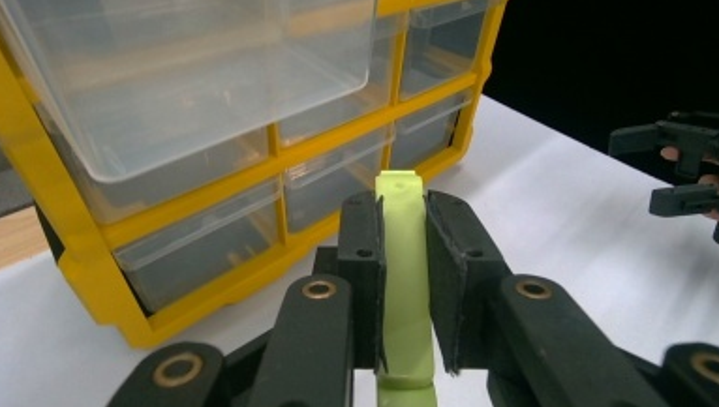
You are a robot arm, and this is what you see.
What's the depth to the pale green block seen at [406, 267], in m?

About 0.091 m.

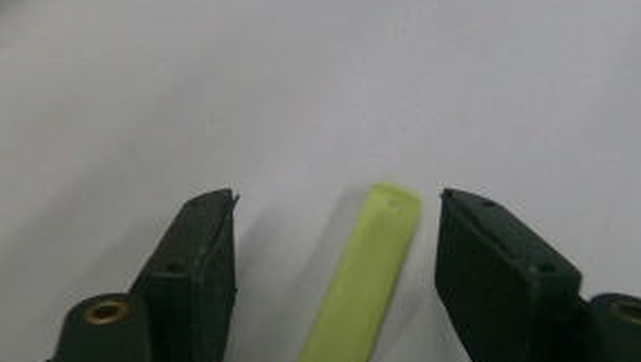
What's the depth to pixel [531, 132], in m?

About 0.142 m.

